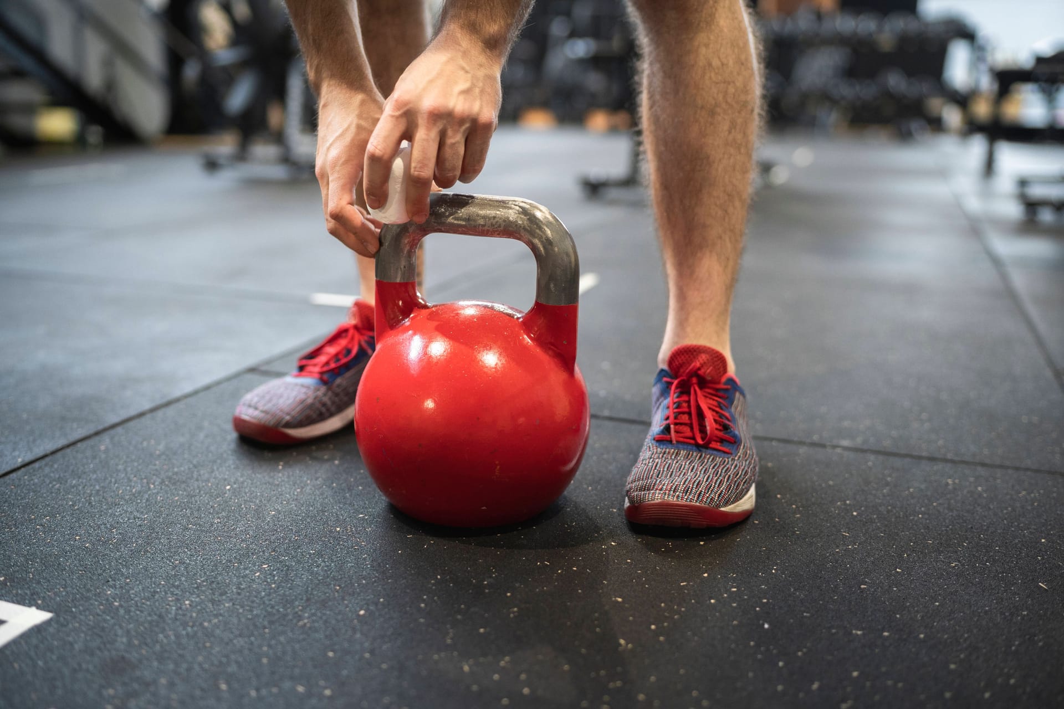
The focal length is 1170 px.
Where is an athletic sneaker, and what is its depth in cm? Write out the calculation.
Location: (695, 446)
Edge pixels: (684, 525), (705, 347)
Apparent span = sqrt((705 - 684)^2 + (525 - 347)^2) = 179 px
True span: about 17.2 cm
Distance from the camera = focal length * true span / apparent span = 1170 * 17.2 / 179 = 112.4 cm
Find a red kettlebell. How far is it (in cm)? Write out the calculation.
Location: (472, 375)
Edge pixels: (463, 525), (489, 196)
Apparent span = sqrt((489 - 463)^2 + (525 - 196)^2) = 330 px
True span: about 28.0 cm
Distance from the camera = focal length * true span / apparent span = 1170 * 28.0 / 330 = 99.3 cm
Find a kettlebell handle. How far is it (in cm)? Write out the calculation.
Location: (492, 224)
Edge pixels: (382, 243), (578, 279)
Apparent span = sqrt((578 - 382)^2 + (279 - 243)^2) = 199 px
True span: about 16.9 cm
Distance from the camera = focal length * true span / apparent span = 1170 * 16.9 / 199 = 99.4 cm
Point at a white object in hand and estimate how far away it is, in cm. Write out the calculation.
Location: (396, 191)
Edge pixels: (388, 223), (405, 145)
Apparent span = sqrt((405 - 388)^2 + (223 - 145)^2) = 80 px
True span: about 6.4 cm
Distance from the camera = focal length * true span / apparent span = 1170 * 6.4 / 80 = 93.6 cm
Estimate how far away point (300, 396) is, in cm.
123.7
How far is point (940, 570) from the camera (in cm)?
100.4
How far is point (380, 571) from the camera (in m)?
0.977
